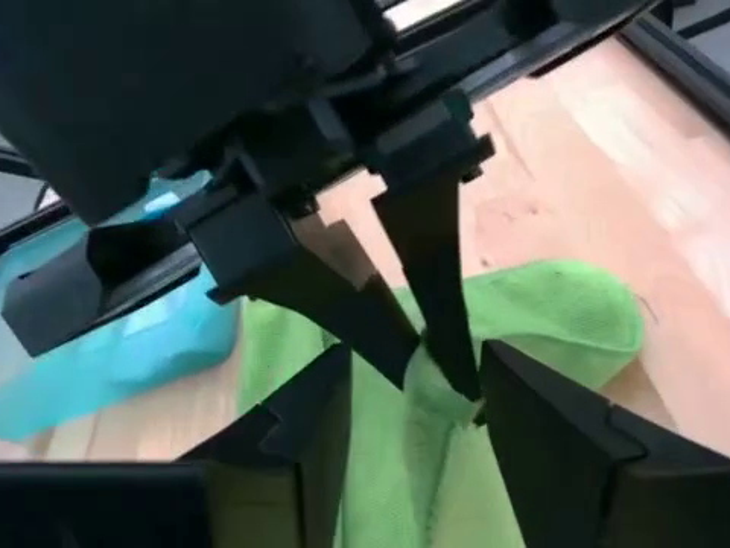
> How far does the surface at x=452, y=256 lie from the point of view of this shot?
~12.5 cm
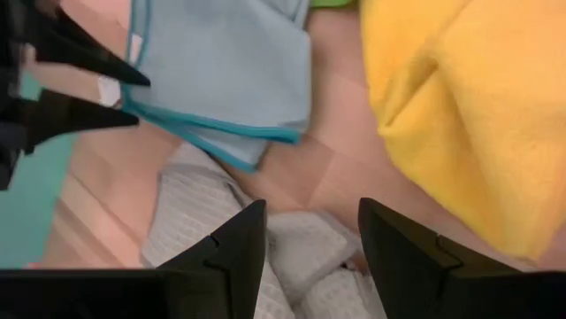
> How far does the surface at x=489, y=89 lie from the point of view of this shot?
~12.9 cm
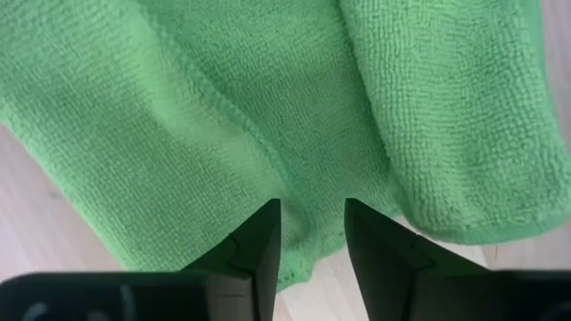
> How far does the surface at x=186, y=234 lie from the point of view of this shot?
~11.6 cm
